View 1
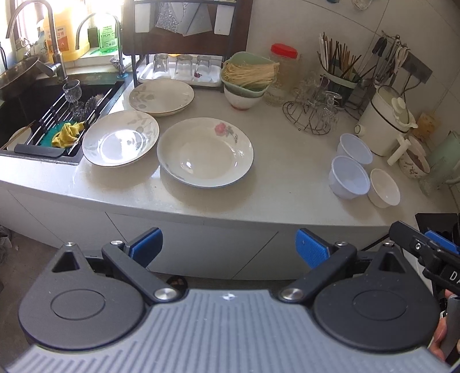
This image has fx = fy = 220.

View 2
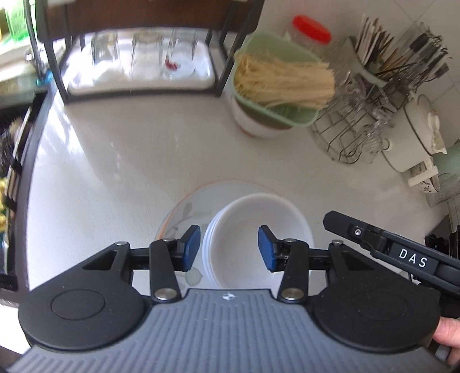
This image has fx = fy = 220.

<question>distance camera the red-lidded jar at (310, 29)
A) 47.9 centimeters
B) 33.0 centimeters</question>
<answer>B) 33.0 centimeters</answer>
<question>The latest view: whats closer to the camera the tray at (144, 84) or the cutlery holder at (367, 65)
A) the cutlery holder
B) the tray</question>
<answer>B) the tray</answer>
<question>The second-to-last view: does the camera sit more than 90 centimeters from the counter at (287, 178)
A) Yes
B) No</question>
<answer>B) No</answer>
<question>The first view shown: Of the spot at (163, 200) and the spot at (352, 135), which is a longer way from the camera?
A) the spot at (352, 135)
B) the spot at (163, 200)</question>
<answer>A) the spot at (352, 135)</answer>
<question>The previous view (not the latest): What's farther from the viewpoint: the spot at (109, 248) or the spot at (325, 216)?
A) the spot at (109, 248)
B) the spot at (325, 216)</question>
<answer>B) the spot at (325, 216)</answer>
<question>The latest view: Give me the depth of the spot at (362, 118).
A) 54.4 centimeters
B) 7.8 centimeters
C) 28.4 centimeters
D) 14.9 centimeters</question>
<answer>A) 54.4 centimeters</answer>
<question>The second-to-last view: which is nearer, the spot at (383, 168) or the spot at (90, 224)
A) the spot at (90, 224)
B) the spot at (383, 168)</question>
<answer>A) the spot at (90, 224)</answer>
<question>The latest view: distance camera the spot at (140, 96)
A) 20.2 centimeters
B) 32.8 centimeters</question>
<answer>B) 32.8 centimeters</answer>
